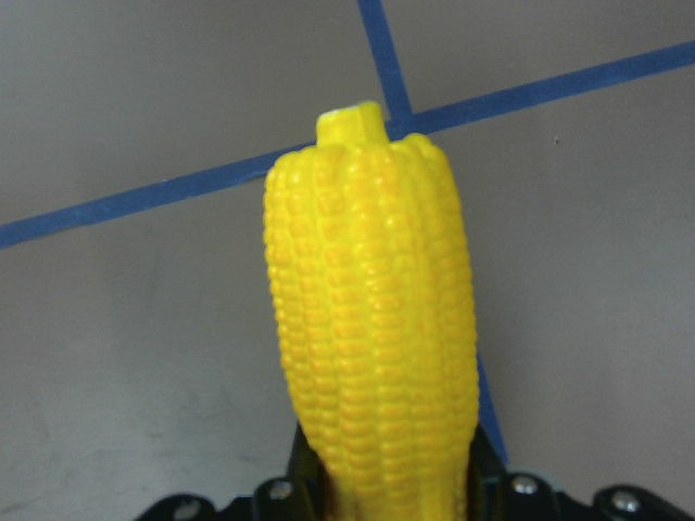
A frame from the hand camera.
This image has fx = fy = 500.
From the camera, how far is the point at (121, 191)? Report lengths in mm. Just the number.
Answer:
223
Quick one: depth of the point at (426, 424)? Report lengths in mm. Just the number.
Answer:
119
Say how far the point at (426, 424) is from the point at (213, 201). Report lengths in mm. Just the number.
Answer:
146
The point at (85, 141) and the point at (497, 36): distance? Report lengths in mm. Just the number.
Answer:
186
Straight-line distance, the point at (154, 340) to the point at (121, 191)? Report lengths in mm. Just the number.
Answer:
68
